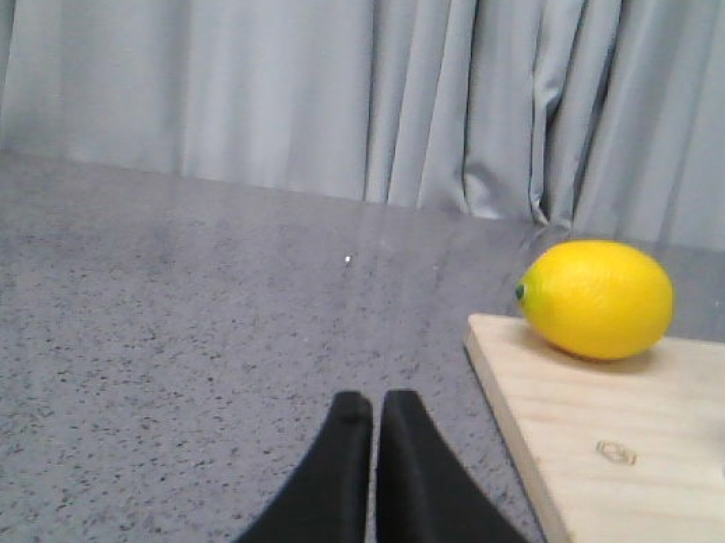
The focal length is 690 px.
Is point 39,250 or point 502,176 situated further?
point 502,176

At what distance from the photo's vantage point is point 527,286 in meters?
0.38

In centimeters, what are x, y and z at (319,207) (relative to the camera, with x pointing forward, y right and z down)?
(69.3, -4.4, -6.5)

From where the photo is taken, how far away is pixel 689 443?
12.66 inches

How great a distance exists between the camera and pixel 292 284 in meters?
0.48

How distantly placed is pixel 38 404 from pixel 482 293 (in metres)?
0.32

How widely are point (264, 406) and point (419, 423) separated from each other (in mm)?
241

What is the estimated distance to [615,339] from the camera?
0.36 m

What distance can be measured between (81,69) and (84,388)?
18.21 inches

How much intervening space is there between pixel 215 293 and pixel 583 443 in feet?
0.81

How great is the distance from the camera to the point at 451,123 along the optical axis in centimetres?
71.1

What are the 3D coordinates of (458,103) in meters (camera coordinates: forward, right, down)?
(0.707, 0.100, -0.174)

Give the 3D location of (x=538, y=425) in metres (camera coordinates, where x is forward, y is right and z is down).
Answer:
(0.316, 0.080, 0.070)

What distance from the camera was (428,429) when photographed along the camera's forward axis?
3.93 inches

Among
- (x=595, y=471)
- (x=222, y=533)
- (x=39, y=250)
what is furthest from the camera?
(x=39, y=250)

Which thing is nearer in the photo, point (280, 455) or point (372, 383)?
point (280, 455)

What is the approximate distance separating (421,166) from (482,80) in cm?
11.0

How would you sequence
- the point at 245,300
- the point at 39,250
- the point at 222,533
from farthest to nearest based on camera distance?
the point at 39,250 → the point at 245,300 → the point at 222,533

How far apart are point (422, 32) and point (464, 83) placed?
0.220 feet

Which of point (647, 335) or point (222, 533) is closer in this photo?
point (222, 533)

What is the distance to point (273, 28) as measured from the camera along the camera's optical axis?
2.279 ft

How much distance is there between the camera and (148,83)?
69.7cm

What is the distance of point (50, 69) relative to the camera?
68.0 centimetres
